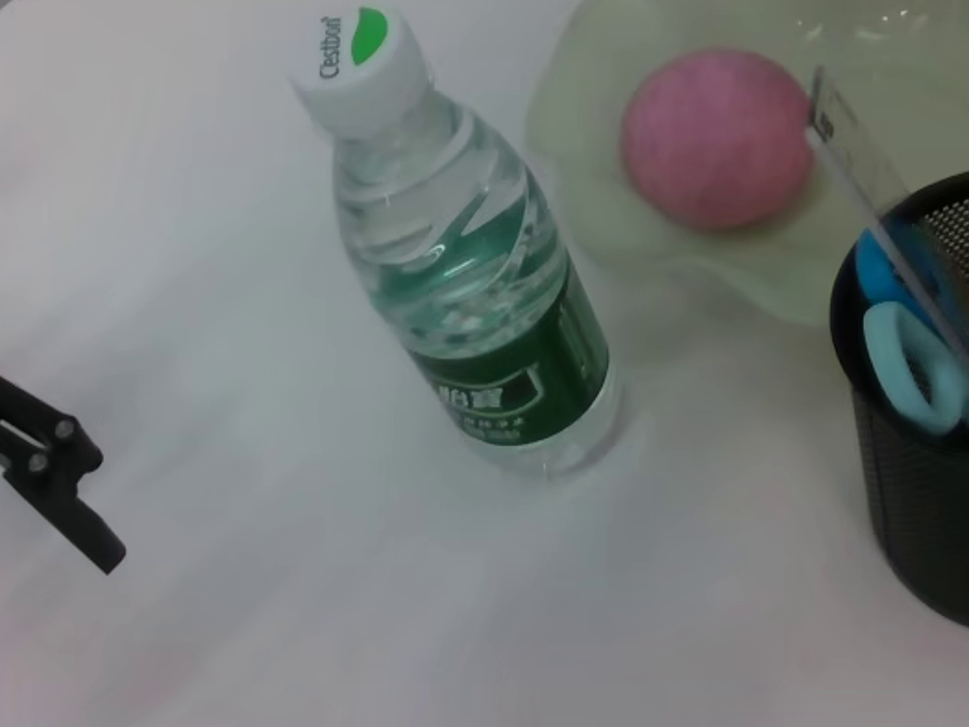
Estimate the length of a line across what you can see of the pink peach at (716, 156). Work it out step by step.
Real size ~ 6.3 cm
Edges: (706, 51), (724, 231)
Apparent size = sqrt((724 - 706)**2 + (231 - 51)**2) = 181 px
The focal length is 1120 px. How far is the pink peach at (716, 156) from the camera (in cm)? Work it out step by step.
Depth = focal length * real size / apparent size = 1120 * 6.3 / 181 = 39.0 cm
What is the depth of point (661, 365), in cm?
39.7
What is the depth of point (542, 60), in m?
0.520
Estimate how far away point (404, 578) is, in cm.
38.3
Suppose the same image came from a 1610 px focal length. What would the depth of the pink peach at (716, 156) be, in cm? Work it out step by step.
Depth = focal length * real size / apparent size = 1610 * 6.3 / 181 = 56.0 cm
